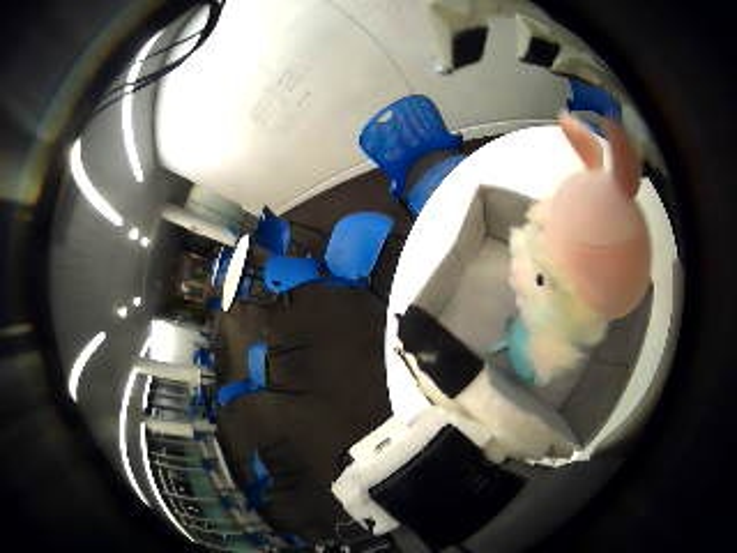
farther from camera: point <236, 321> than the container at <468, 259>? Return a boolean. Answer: true
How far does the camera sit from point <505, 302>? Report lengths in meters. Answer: 0.261 meters
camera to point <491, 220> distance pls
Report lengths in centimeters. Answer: 25.8 centimeters
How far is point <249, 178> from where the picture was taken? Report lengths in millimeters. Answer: 2371 millimeters
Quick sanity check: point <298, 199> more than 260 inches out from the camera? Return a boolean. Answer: false
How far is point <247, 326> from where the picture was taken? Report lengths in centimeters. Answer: 291.6 centimeters
